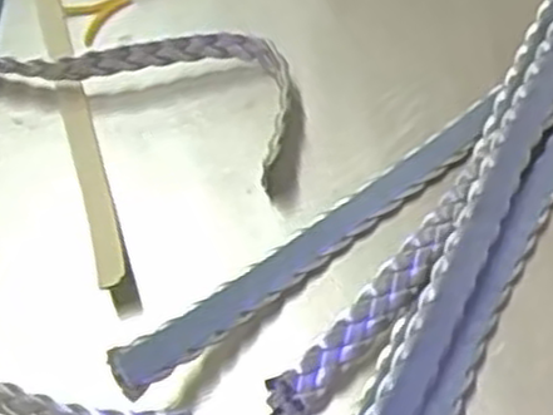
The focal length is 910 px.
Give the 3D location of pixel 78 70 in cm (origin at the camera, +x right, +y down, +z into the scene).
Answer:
(-6.3, -4.4, 29.9)

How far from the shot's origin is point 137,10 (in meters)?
0.327

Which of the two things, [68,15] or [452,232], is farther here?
[68,15]

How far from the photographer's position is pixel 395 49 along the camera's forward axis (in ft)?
1.001

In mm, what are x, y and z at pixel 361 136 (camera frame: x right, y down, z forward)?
(27, -22, 286)

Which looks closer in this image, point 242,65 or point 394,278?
point 394,278

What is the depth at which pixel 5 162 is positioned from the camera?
29.8 centimetres

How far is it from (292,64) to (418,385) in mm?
127

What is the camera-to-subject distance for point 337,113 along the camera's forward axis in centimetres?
29.3

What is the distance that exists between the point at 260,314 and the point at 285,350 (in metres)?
0.015

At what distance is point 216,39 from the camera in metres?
0.299

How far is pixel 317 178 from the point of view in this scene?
27.9cm

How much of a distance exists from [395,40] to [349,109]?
1.29 inches

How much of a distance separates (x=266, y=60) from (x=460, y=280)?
106 mm

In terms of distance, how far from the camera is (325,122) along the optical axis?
0.954ft

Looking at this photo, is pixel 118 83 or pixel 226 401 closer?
pixel 226 401

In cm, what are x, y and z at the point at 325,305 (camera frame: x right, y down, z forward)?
(1.4, 2.8, 25.9)

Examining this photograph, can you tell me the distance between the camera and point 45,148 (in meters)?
0.301

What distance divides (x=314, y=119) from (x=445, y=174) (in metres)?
0.047

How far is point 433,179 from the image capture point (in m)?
0.271

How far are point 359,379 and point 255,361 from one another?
32mm
